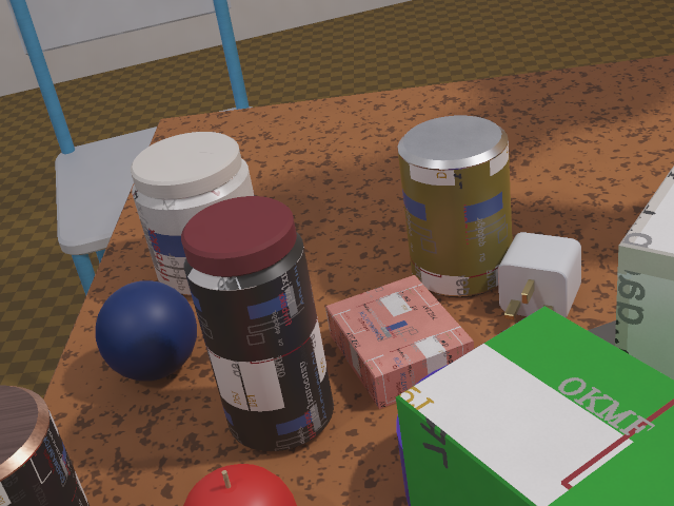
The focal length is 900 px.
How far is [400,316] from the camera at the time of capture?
1.926 ft

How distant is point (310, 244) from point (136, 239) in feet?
0.514

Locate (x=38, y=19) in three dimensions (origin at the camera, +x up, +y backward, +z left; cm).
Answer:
(45.4, -175.0, 58.0)

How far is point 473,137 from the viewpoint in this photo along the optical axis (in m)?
0.602

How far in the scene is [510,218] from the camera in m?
0.628

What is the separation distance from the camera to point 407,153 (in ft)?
1.964

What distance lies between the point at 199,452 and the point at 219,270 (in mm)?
141

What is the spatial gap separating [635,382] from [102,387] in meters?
0.433

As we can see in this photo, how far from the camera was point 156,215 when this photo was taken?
646 millimetres

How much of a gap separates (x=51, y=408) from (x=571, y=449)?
1.453ft

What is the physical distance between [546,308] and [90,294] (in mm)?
493

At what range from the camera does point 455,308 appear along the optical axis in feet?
2.069

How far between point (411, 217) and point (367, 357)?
11.5cm

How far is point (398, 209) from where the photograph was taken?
75.3 cm

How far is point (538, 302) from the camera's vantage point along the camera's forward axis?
1.968 feet

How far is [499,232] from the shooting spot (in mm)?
617

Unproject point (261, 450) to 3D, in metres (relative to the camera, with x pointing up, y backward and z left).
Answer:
(-0.117, -0.533, 0.044)

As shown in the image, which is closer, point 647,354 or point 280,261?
point 647,354

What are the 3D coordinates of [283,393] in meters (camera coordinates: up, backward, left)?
(-0.079, -0.509, 0.030)
